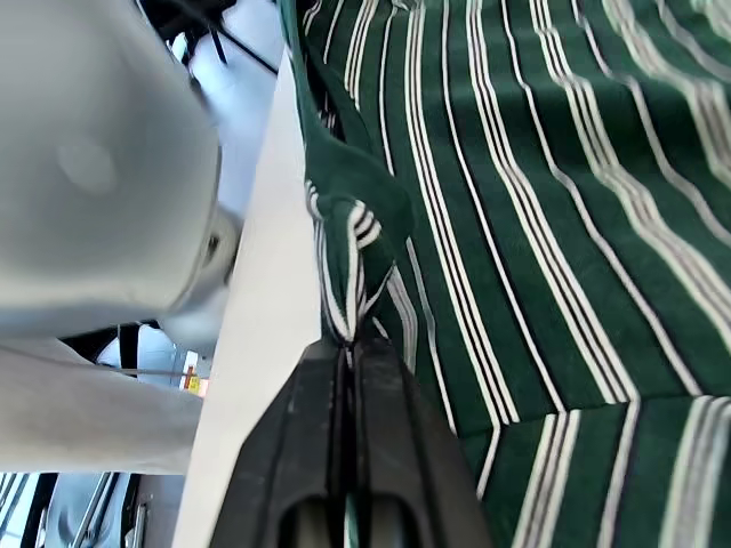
Q1. Can you tell how far pixel x=647, y=486 is from the camera? In cm, please. Use a full sentence.
A1. From where the picture was taken, pixel x=647, y=486 is about 11.5 cm away.

Q2. Compute the depth difference, pixel x=699, y=198 minus pixel x=367, y=399. In cm, please. Use a full sentence.
A2. The offset in depth of pixel x=699, y=198 relative to pixel x=367, y=399 is 7.9 cm.

Q3. quick check: pixel x=565, y=208 or pixel x=535, y=353 closer to cam? Use a full sentence.
A3. Of pixel x=565, y=208 and pixel x=535, y=353, the shallower in depth is pixel x=535, y=353.

Q4. does the camera sit more than 5.5 cm from pixel x=587, y=521
(yes/no)
A4. Yes

Q5. Are the camera and pixel x=540, y=58 more than 10 cm apart? (yes/no)
A5. Yes

Q6. Pixel x=587, y=521 to pixel x=647, y=486, how far? In cm, please. Use a full sentence.
A6. Measured point to point, pixel x=587, y=521 and pixel x=647, y=486 are 2.3 cm apart.

